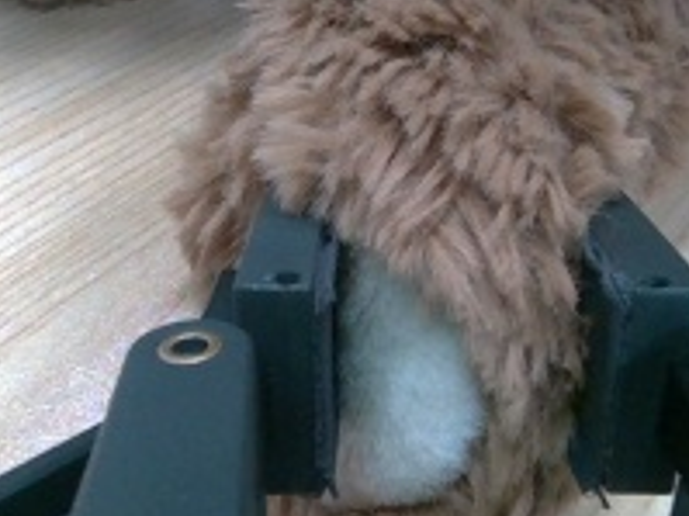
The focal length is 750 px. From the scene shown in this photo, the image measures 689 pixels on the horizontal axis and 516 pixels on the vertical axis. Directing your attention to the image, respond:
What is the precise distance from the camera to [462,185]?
0.08 metres

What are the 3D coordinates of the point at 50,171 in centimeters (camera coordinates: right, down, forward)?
(-5.3, -1.6, 13.9)

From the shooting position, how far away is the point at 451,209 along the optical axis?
0.08 metres

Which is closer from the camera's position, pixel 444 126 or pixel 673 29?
pixel 444 126

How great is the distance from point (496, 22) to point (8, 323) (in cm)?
8.8

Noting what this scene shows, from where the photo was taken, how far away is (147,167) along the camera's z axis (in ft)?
0.46

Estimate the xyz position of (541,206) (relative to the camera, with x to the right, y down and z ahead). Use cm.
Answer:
(2.2, -0.6, 8.3)

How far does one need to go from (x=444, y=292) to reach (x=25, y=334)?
0.07m

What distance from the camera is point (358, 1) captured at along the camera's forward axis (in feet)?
0.32

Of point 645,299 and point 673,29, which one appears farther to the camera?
point 673,29

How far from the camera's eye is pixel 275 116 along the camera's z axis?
0.09 metres

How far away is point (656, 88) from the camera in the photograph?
106mm

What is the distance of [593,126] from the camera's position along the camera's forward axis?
89 millimetres

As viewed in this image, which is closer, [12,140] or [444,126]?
[444,126]

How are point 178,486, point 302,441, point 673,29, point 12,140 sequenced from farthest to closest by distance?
1. point 12,140
2. point 673,29
3. point 302,441
4. point 178,486

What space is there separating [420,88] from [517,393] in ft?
0.12

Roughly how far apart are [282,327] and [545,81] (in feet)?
0.14

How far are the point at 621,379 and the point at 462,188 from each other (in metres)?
0.03

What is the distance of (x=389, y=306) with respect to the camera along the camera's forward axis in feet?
0.28

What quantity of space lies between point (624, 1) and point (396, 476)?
7.7 cm

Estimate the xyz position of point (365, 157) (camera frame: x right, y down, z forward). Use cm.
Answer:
(0.2, -1.1, 8.5)

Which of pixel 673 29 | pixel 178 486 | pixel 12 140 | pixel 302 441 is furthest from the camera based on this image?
pixel 12 140

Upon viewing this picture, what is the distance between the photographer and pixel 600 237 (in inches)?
3.31
